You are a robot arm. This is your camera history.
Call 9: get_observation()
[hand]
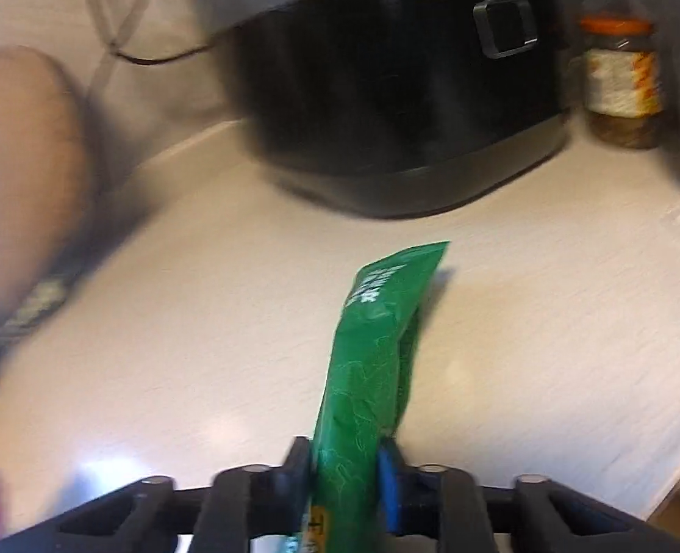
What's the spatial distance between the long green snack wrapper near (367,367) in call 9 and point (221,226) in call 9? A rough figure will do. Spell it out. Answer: thirty-three centimetres
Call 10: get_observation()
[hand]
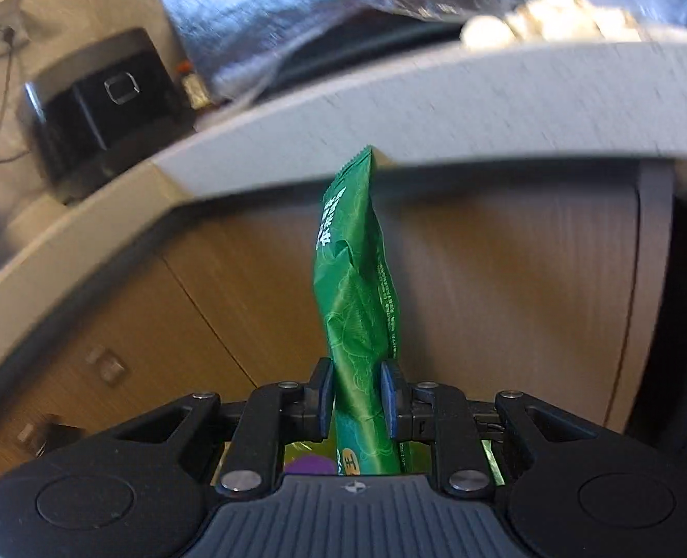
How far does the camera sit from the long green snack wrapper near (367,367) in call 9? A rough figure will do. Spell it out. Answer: fifteen centimetres
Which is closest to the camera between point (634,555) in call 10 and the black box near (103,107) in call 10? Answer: point (634,555) in call 10
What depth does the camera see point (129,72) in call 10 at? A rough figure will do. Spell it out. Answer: forty-eight centimetres
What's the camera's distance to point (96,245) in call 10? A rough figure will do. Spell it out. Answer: thirty-one centimetres
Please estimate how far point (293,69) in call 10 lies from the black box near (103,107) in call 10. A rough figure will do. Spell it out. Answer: thirty-two centimetres
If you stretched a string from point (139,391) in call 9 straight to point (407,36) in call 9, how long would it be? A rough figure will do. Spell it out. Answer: twenty-seven centimetres
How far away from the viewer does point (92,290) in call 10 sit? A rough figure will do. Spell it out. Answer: thirty-one centimetres
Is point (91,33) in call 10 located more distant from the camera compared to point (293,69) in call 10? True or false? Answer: true
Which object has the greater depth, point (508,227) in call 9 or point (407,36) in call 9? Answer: point (508,227) in call 9
